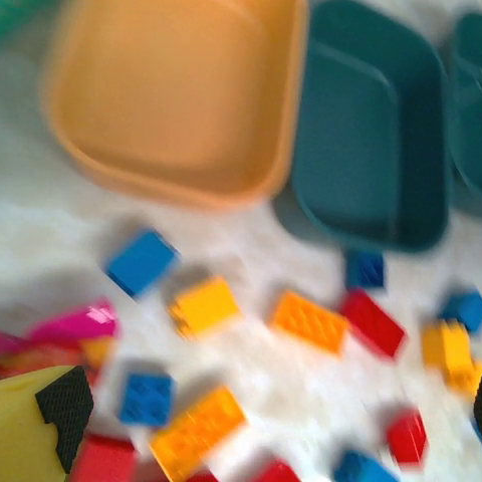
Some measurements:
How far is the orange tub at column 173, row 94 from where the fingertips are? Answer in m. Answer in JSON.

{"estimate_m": 0.31}

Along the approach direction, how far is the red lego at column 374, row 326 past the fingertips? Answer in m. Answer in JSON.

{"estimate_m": 0.22}

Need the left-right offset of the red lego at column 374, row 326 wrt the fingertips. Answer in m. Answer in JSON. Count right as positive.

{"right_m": 0.08}

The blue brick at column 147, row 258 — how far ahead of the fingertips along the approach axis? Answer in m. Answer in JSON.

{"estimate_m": 0.17}

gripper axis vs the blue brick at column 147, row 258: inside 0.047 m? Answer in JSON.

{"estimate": false}

